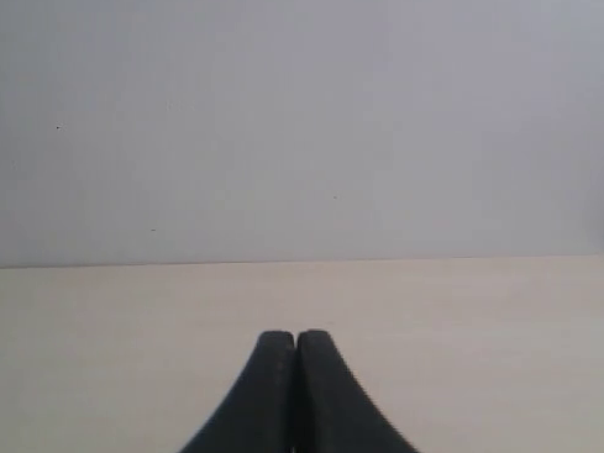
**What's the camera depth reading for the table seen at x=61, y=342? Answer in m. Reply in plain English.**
Maybe 0.545 metres.

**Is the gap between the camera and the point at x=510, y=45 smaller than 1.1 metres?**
Yes.

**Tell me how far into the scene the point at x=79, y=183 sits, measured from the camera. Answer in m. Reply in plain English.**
Roughly 0.659 metres.

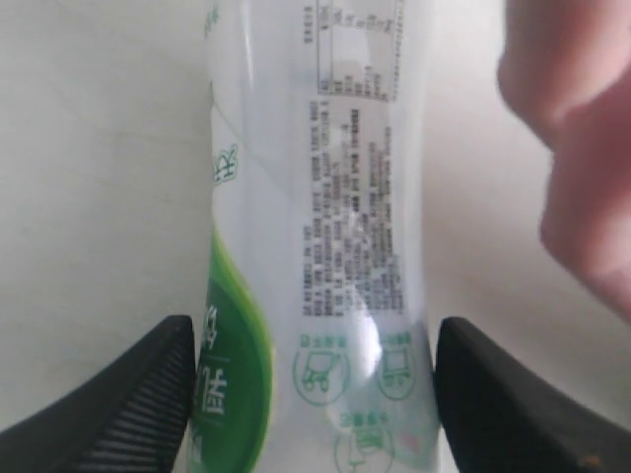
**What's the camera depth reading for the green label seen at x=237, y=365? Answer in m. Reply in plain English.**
Maybe 0.093 metres.

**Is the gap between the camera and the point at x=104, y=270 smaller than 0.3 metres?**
Yes.

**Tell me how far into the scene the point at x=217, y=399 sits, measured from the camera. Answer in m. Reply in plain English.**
Roughly 0.095 metres.

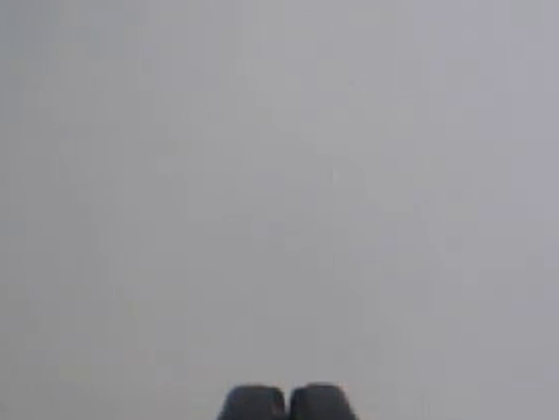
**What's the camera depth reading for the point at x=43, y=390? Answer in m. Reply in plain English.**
Maybe 0.818 metres.

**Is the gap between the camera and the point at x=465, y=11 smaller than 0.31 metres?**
No.

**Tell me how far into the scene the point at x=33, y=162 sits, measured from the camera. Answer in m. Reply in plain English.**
Roughly 0.779 metres.

